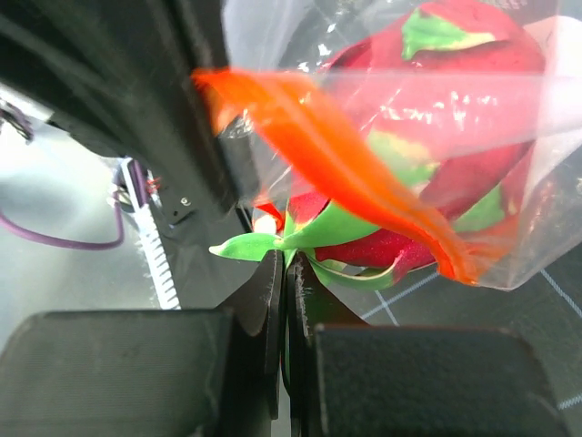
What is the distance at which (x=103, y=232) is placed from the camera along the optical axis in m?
0.467

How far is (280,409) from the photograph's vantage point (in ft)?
0.345

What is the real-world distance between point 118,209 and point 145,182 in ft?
0.166

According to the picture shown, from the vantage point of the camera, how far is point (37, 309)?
0.490 meters

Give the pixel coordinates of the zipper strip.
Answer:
[336,155]

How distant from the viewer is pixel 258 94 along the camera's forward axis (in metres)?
0.071

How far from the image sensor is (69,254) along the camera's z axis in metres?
0.488

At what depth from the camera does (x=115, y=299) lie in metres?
0.425

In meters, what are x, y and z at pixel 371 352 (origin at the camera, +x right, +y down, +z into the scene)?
(0.007, 0.012, 0.032)

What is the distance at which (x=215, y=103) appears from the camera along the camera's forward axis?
7.5 centimetres

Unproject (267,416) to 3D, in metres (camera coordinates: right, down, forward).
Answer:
(-0.005, 0.043, 0.078)

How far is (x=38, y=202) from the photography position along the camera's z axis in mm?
558

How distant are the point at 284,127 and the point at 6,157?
0.780 m

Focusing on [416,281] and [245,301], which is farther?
[416,281]

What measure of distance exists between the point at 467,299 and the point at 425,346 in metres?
0.264

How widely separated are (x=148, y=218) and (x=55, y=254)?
183mm

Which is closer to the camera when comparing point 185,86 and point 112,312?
point 112,312

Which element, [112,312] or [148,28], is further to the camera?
[148,28]

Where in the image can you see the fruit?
[436,117]
